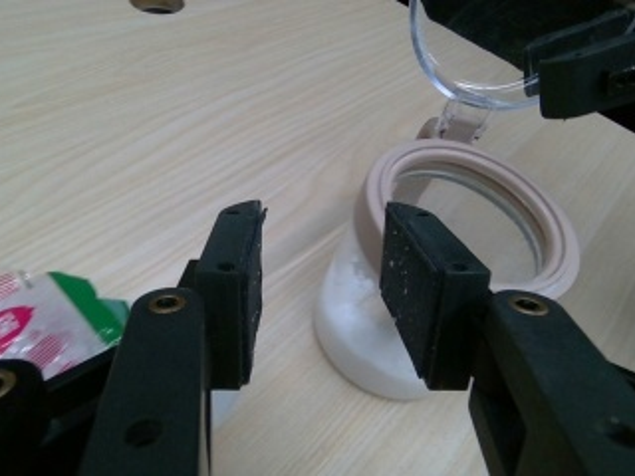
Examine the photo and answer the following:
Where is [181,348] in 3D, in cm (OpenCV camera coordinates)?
(-2.0, 1.6, 6.2)

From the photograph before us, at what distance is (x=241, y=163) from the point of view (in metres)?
0.281

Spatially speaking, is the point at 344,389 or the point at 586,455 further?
the point at 344,389

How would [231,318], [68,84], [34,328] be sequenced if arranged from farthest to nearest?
[68,84]
[34,328]
[231,318]

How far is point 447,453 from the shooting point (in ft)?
0.638

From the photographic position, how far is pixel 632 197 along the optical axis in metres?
0.352

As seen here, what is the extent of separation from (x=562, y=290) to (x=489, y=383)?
81 mm

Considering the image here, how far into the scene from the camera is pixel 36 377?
0.058m

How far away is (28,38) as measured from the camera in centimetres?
31.7

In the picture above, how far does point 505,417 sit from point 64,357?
0.132 m

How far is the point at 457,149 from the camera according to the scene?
7.21 inches

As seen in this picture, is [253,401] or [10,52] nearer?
[253,401]

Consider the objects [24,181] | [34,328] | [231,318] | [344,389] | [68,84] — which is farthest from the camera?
[68,84]

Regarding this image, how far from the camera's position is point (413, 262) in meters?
0.090

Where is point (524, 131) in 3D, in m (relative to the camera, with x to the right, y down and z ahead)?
(0.178, -0.092, 0.381)

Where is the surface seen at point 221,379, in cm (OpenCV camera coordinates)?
(-1.9, 2.8, 8.2)

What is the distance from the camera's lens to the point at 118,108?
0.289 metres

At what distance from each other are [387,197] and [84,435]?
12.0 cm

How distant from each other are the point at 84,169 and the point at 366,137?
195mm

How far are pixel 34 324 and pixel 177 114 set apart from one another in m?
0.195

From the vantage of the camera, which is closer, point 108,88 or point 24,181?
point 24,181

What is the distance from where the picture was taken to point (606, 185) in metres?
0.355

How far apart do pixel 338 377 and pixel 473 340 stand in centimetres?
13.4
